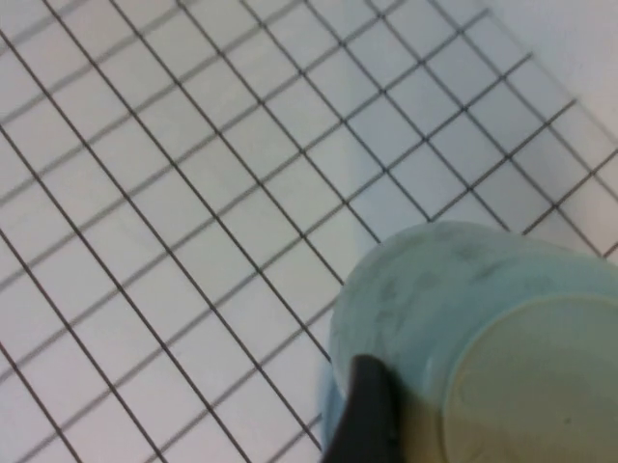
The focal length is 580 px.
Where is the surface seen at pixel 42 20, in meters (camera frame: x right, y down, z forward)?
(-0.201, -0.170, 0.448)

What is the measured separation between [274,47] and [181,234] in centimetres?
16.6

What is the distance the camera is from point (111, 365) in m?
0.38

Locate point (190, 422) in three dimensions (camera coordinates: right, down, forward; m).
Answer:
(-0.074, 0.114, 0.375)

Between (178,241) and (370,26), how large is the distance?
0.23 meters

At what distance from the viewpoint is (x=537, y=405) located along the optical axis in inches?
4.23

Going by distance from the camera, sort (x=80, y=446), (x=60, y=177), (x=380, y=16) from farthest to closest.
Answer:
(x=380, y=16) → (x=60, y=177) → (x=80, y=446)

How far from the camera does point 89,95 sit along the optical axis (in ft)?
1.42

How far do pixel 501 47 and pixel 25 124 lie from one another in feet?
1.20

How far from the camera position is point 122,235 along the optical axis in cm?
40.6

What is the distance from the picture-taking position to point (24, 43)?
1.449ft

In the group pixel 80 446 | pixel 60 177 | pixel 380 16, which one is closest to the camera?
pixel 80 446

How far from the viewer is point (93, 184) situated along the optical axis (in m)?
0.41

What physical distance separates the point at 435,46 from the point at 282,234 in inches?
7.83

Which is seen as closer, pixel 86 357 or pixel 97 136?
pixel 86 357

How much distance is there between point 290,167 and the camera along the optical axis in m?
0.43

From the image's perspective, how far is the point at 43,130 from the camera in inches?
16.67

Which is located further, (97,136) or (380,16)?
(380,16)

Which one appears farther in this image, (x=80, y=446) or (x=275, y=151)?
(x=275, y=151)

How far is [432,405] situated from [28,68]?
16.92 inches

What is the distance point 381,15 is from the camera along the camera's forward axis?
472mm

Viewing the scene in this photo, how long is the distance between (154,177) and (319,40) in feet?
0.55

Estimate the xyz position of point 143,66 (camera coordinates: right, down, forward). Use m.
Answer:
(-0.123, -0.134, 0.444)
